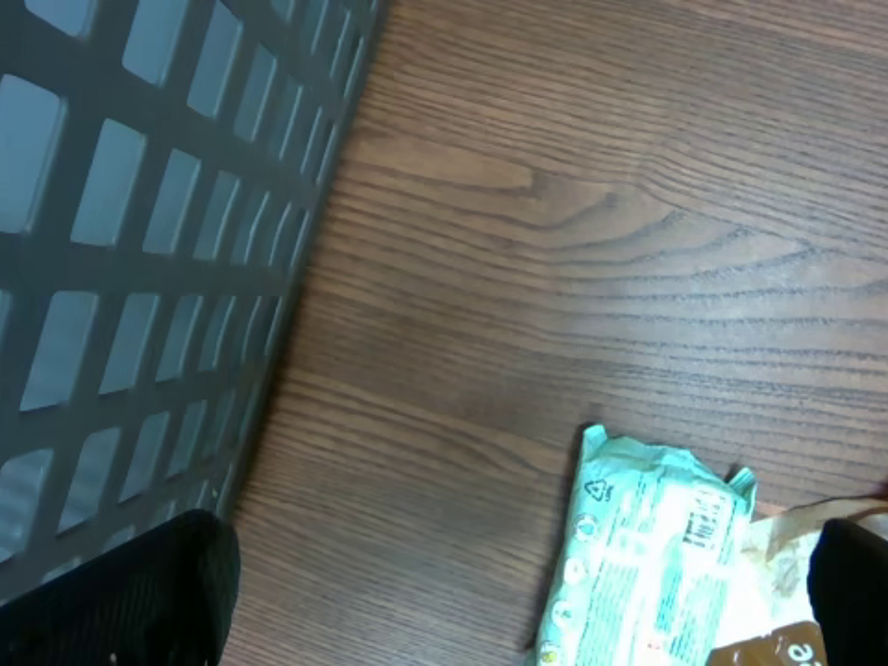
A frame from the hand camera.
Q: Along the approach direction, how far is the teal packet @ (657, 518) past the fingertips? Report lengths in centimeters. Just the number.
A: 12.6
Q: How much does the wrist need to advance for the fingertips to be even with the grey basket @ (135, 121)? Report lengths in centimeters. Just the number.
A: 6.6
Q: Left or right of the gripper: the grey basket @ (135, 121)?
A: left
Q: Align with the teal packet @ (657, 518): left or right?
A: right
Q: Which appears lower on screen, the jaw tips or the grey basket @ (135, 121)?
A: the jaw tips
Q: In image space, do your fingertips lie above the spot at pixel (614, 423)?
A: no
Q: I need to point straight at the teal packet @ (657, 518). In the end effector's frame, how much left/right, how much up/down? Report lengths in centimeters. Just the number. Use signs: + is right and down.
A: 6.2, 11.2
